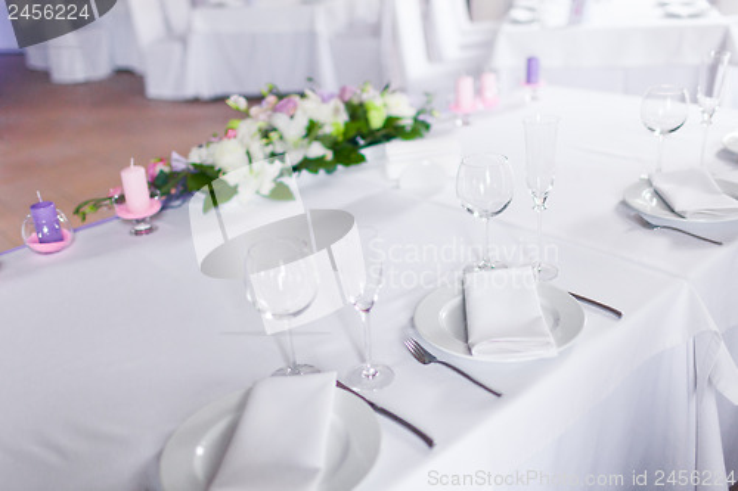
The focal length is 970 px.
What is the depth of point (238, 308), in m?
1.45
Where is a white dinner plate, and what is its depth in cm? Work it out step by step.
Location: (453, 320)
Opposite edges: (415, 323), (583, 319)
Size in the image = √((583 − 415)² + (323 − 319)²) = 168 px
True size ≈ 23.0 cm
Distance = focal length × true size ÷ size in the image = 970 × 23.0 ÷ 168 = 132.8 cm
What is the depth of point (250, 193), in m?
1.76
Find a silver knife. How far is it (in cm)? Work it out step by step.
Location: (390, 415)
Opposite edges: (335, 381), (434, 444)
Size in the image = √((434 − 335)² + (444 − 381)²) = 117 px
True size ≈ 14.0 cm
Distance = focal length × true size ÷ size in the image = 970 × 14.0 ÷ 117 = 116.1 cm
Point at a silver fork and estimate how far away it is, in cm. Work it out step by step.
Location: (431, 359)
Opposite edges: (405, 342), (501, 395)
Size in the image = √((501 − 405)² + (395 − 342)²) = 110 px
True size ≈ 14.4 cm
Distance = focal length × true size ÷ size in the image = 970 × 14.4 ÷ 110 = 127.0 cm
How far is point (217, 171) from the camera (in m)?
1.80
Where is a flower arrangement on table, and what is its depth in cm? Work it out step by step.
Location: (284, 134)
Opposite edges: (74, 211), (428, 105)
Size in the image = √((428 − 74)² + (211 − 105)²) = 370 px
True size ≈ 72.3 cm
Distance = focal length × true size ÷ size in the image = 970 × 72.3 ÷ 370 = 189.5 cm
